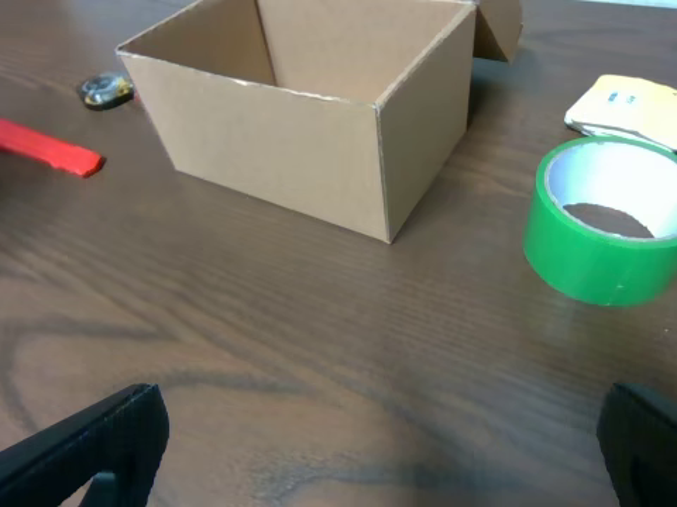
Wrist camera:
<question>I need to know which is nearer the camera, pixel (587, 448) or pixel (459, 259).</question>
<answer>pixel (587, 448)</answer>
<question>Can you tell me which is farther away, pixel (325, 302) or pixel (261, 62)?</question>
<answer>pixel (261, 62)</answer>
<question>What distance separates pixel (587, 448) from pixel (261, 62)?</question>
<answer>37.2 cm</answer>
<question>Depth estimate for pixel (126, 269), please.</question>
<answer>31.0 cm</answer>
